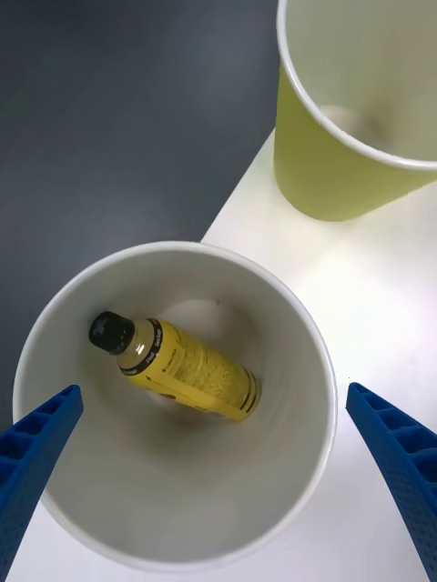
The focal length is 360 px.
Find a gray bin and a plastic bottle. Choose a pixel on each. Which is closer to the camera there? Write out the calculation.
Gray bin: at (172, 509), depth ≈ 27.2 cm
Plastic bottle: at (177, 364), depth ≈ 31.2 cm
Comparison: 27.2 < 31.2
Answer: gray bin
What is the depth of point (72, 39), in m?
1.17
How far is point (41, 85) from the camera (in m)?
1.15
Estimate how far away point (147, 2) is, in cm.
112.8
